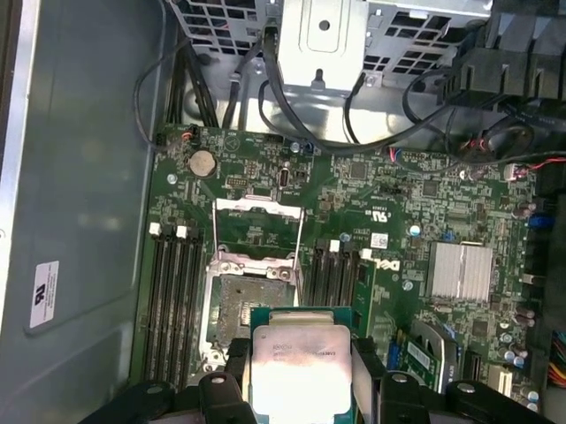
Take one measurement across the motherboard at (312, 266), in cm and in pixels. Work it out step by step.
Actual size: about 30.2 cm
Opposite edges: (142, 252), (522, 285)
Size in pixels = sqrt((522 - 142)^2 + (285 - 252)^2) = 381 px
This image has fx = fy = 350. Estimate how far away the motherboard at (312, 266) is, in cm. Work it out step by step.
Depth = focal length * actual size / size in pixels = 350 * 30.2 / 381 = 27.7 cm
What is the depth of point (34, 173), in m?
0.139
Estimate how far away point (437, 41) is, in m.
0.231
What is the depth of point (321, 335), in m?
0.154
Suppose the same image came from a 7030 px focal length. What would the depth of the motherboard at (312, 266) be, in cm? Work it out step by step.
Depth = focal length * actual size / size in pixels = 7030 * 30.2 / 381 = 557.2 cm
